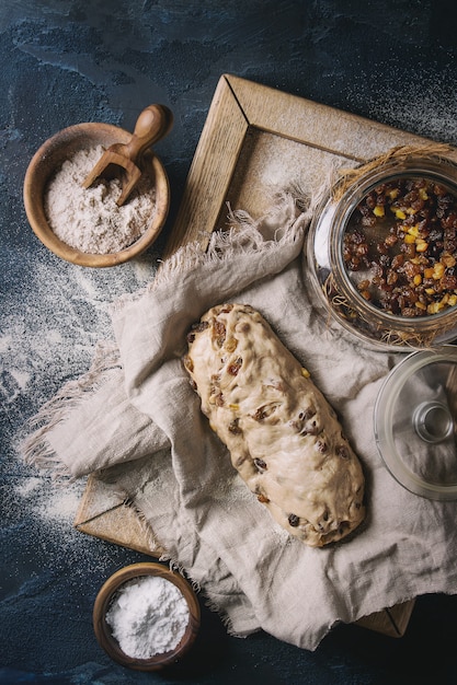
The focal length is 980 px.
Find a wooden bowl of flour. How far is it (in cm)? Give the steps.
Position in the image: (78, 207)
Opposite edges: (34, 154), (149, 245)
Size in the image = sqrt((149 - 34)**2 + (245 - 154)**2) = 147 px
Physical size ~ 13.8 cm
Depth = focal length * physical size / size in the image = 980 * 13.8 / 147 = 92.0 cm
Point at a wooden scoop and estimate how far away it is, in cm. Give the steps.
Position in the image: (132, 150)
Opposite edges: (88, 187), (167, 107)
Size in the image = sqrt((167 - 88)**2 + (187 - 107)**2) = 112 px
Physical size ~ 10.2 cm
Depth = focal length * physical size / size in the image = 980 * 10.2 / 112 = 89.2 cm
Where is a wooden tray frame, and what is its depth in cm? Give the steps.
Position in the image: (206, 219)
Opposite edges: (158, 556), (281, 92)
Size in the image = sqrt((281 - 158)**2 + (556 - 92)**2) = 480 px
Physical size ~ 46.0 cm
Depth = focal length * physical size / size in the image = 980 * 46.0 / 480 = 93.9 cm
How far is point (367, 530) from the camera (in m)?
0.92
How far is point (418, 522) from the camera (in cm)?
90.0
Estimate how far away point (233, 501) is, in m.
0.94
